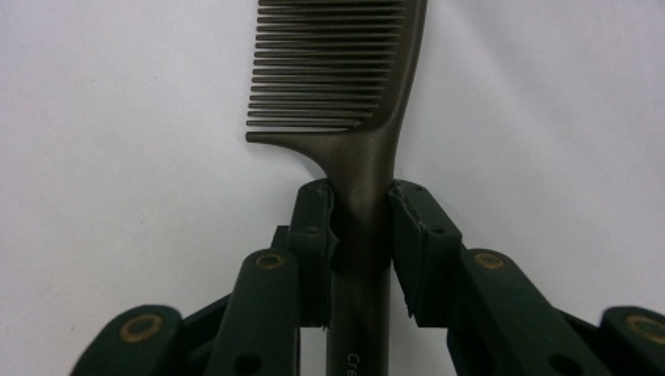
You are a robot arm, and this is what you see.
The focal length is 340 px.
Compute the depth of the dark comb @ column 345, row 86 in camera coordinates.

9 cm

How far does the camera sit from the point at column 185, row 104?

11 cm

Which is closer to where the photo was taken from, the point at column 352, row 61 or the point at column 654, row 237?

The point at column 352, row 61

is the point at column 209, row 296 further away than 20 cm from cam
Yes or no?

No

